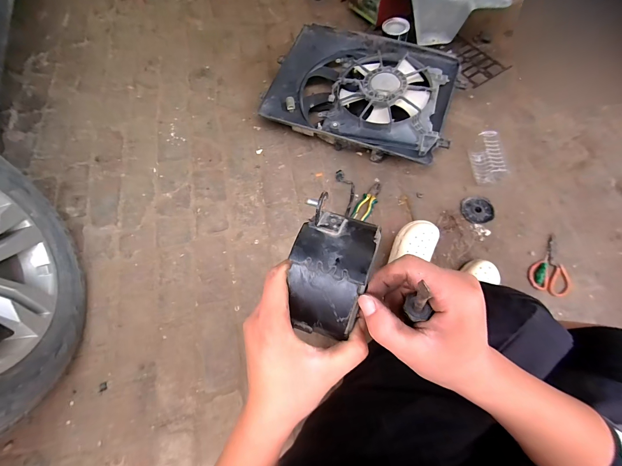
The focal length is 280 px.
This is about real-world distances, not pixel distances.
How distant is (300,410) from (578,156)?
49.52 inches

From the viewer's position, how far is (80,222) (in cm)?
94.6

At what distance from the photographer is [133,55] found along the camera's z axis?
1.225 meters

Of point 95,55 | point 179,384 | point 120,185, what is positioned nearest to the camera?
point 179,384

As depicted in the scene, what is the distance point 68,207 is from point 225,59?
0.841 meters

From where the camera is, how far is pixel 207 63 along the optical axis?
1211mm

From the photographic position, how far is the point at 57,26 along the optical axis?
1.303 meters

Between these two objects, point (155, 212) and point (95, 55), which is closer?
point (155, 212)

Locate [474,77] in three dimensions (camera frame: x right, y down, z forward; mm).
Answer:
(662, -633, 1152)

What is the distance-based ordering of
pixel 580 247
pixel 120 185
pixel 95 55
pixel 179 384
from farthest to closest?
pixel 95 55 > pixel 120 185 > pixel 580 247 > pixel 179 384

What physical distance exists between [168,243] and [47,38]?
4.029 feet

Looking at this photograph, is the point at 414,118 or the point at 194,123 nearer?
the point at 414,118

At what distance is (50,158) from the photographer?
41.13 inches

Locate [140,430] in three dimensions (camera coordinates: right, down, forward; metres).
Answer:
(-0.433, 0.501, 0.719)

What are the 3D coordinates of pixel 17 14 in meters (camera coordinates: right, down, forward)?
(-1.374, -1.025, 1.331)

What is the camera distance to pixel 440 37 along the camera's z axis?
1120 millimetres

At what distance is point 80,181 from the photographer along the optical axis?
1001 millimetres

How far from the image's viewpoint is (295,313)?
229 mm

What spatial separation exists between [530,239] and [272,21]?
1.397 metres

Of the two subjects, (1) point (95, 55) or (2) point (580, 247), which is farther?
(1) point (95, 55)

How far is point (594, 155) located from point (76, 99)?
6.368ft

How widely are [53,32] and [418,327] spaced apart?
192.4 centimetres

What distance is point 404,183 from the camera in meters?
0.975
